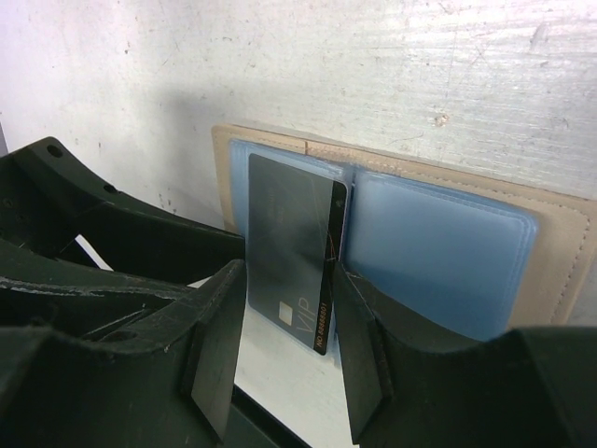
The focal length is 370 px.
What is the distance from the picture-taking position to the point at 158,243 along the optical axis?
0.194 m

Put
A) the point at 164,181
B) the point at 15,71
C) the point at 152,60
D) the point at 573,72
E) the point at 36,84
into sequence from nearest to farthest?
the point at 573,72
the point at 152,60
the point at 164,181
the point at 36,84
the point at 15,71

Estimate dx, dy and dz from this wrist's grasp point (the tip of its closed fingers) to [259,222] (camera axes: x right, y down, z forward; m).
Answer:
(-0.015, -0.019, 0.032)

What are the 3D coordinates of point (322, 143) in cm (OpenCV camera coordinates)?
(1.1, -3.3, 15.3)

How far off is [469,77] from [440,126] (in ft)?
0.054

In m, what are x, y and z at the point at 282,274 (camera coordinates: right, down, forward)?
(-0.007, 0.025, 0.180)

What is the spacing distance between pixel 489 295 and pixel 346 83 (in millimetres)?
90

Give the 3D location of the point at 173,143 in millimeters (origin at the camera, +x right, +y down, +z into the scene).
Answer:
(-77, -50, 229)

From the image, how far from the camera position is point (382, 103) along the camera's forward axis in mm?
131

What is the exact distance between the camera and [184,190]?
234 mm

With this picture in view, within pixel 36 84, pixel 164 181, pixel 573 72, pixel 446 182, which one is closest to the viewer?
pixel 573 72

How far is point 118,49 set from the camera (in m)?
0.244

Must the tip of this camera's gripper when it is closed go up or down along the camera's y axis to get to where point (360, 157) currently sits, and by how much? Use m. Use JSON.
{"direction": "up", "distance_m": 0.044}

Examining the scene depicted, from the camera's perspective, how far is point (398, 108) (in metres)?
0.127

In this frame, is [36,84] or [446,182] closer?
[446,182]

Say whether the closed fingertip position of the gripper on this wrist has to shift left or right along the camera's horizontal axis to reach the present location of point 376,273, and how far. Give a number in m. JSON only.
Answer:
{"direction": "right", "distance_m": 0.034}

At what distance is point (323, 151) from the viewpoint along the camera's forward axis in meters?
0.153

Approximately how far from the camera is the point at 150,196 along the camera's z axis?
0.879ft

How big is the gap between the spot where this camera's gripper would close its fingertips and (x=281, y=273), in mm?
32

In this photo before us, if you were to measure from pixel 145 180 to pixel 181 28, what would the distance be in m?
0.114

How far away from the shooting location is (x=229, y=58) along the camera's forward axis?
0.579ft

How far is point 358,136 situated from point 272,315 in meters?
0.105

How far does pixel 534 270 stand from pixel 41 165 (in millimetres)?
211

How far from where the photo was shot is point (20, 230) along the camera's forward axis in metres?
0.167

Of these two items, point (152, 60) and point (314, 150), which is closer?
point (314, 150)

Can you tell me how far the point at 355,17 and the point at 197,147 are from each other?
0.388 ft

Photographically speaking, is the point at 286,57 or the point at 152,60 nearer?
the point at 286,57
